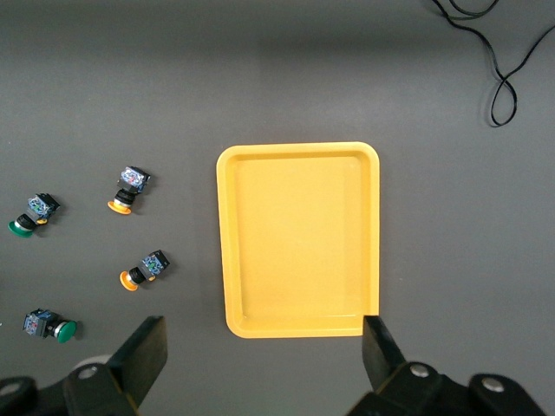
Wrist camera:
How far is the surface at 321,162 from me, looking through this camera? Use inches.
roughly 22.4 in
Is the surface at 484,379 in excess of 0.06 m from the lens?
yes
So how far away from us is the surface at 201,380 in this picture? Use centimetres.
roughly 63.5 cm
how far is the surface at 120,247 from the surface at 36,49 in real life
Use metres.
roughly 0.361 m
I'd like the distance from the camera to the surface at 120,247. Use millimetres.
roughly 605 mm
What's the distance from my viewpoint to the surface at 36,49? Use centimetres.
roughly 55.8 cm
